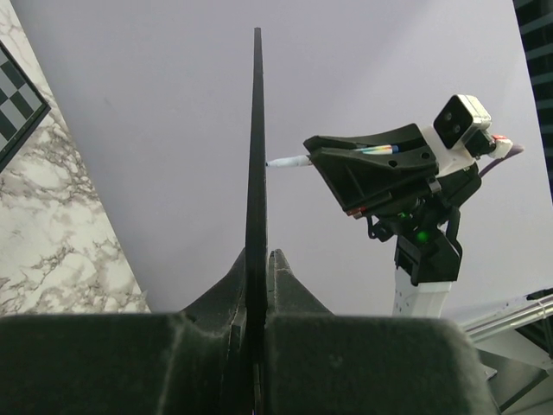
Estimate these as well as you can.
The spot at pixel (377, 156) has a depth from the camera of 12.4 inches.
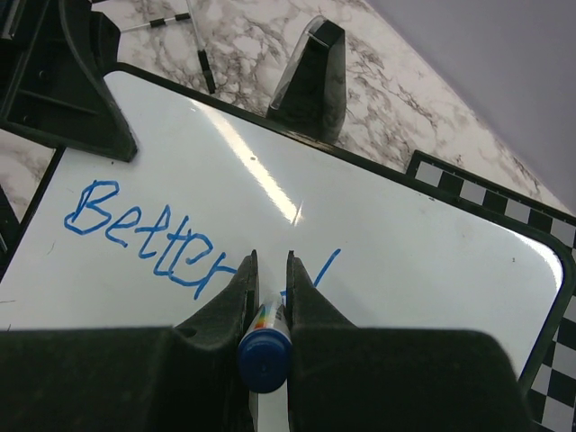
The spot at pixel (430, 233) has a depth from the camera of 7.9 inches.
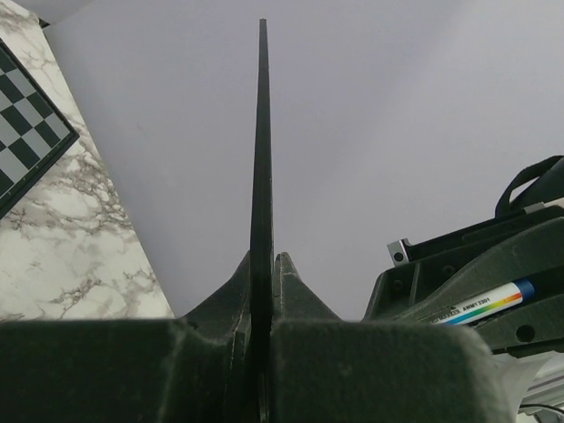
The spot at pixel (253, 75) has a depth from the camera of 27.0 inches.
